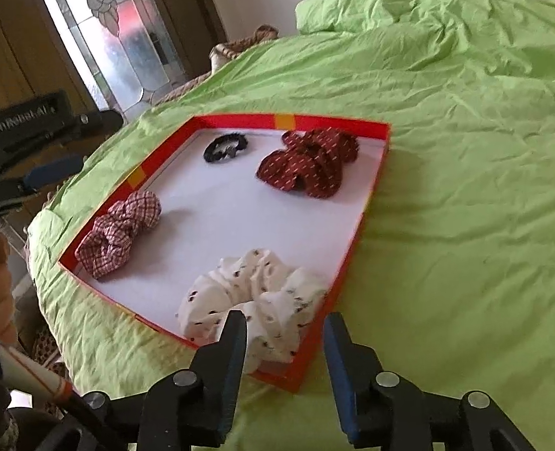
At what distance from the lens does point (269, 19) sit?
39.15 inches

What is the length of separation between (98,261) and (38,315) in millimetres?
890

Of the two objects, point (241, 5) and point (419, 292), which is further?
point (241, 5)

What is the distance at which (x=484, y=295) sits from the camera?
0.551ft

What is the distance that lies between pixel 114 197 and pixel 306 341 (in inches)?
10.64

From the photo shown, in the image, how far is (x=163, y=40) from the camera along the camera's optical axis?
91.6cm

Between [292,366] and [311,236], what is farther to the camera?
[311,236]

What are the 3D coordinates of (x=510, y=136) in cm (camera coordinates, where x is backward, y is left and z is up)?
(-27.1, -26.8, 10.8)

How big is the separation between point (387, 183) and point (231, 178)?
0.157 meters

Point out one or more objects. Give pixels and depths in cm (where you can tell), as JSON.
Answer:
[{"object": "red dotted scrunchie", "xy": [314, 162], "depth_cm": 26.3}, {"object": "white cherry-print scrunchie", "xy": [258, 295]}, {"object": "black beaded band", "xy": [224, 147]}, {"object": "red-rimmed tray", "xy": [363, 198]}, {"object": "green sheet", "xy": [463, 174], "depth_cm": 25.0}]

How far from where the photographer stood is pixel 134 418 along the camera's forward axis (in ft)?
0.212

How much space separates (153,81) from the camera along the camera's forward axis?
0.962m

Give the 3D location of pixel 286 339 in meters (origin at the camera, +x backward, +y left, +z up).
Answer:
(-0.147, -0.005, -0.057)

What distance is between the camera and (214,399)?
0.071 m

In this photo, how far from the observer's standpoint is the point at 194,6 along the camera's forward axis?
936mm

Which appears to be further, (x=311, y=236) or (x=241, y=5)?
(x=241, y=5)

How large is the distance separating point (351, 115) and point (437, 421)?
1.197ft

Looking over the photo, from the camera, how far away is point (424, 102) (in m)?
0.360
